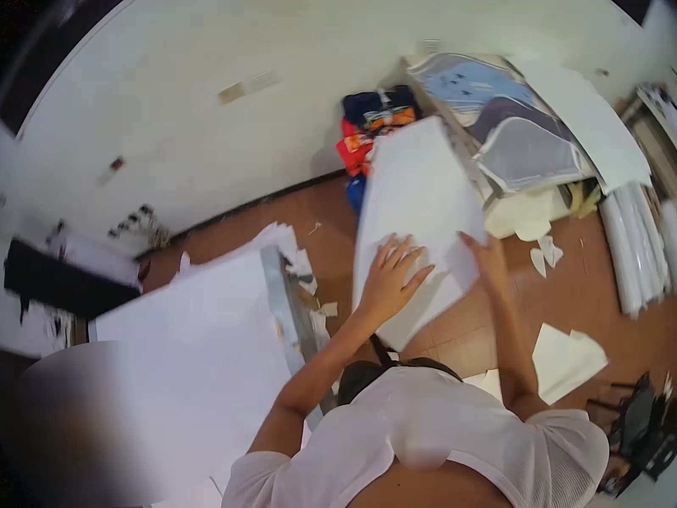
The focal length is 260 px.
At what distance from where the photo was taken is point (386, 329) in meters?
0.478

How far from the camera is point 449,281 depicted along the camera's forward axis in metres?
0.411

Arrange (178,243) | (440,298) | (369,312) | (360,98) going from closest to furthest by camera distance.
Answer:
(369,312), (440,298), (360,98), (178,243)

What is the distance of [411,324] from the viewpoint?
447mm

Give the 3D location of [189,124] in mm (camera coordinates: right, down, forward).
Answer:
(-835, -711, 1126)

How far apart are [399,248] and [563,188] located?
1.307 metres

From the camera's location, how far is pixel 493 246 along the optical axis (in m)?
0.366

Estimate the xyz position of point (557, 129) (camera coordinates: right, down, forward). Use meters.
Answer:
(0.817, -0.494, 0.633)

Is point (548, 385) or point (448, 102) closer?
point (448, 102)

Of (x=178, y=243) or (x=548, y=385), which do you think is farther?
(x=178, y=243)

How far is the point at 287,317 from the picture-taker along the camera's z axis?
716mm

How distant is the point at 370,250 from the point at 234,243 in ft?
4.912

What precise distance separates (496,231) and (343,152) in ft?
2.632

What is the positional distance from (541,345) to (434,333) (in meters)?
0.695

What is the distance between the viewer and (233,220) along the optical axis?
1.765 metres

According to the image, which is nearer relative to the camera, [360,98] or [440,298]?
[440,298]

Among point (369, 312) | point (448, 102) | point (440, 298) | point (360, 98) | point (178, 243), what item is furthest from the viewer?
point (178, 243)

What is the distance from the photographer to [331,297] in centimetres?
141.6

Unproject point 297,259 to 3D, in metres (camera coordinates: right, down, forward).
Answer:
(-0.241, 0.031, 1.518)

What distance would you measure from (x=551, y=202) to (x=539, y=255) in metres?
0.420

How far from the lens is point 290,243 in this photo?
1.512 meters

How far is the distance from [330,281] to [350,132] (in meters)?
0.798

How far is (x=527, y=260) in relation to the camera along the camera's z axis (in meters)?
1.283
